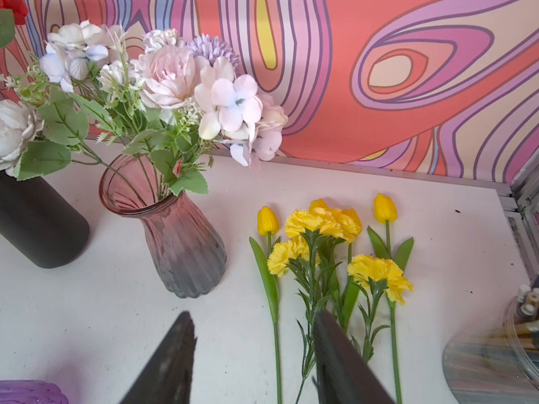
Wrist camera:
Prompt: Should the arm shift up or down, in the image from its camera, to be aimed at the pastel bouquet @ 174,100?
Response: up

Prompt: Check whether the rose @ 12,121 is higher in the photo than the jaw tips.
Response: yes

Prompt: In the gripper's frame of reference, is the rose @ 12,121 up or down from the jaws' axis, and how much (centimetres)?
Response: up by 0.8 cm

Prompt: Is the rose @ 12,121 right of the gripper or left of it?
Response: left

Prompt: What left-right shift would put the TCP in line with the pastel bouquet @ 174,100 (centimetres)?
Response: left by 6.4 cm

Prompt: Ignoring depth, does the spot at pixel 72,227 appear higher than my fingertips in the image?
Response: yes

